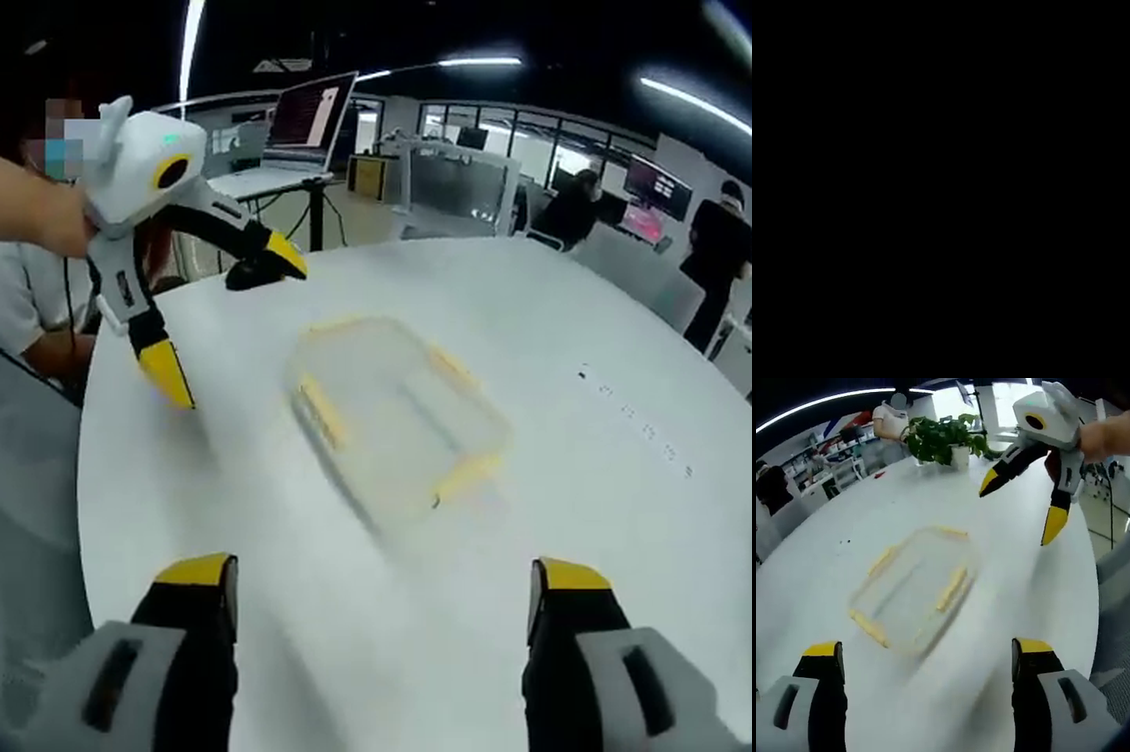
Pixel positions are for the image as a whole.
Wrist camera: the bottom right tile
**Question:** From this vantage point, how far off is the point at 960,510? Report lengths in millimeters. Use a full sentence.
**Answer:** The range from the camera to the point at 960,510 is 412 mm.

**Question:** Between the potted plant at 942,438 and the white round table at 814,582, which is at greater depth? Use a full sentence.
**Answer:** Out of the potted plant at 942,438 and the white round table at 814,582, the one further from the camera is the potted plant.

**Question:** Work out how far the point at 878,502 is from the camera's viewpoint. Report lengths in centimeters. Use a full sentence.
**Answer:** In this image, the depth of the point at 878,502 is roughly 54.4 cm.

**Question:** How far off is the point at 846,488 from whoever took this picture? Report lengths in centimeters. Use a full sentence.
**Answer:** Along the camera's viewing axis, the point at 846,488 is 228.7 cm out.

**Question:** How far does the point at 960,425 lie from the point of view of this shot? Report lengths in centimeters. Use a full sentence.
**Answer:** The point at 960,425 sits 50.6 cm from the camera.

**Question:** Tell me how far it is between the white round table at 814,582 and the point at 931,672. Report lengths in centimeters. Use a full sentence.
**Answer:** In the real scene, the white round table at 814,582 and the point at 931,672 are separated by 34.7 cm, point to point.

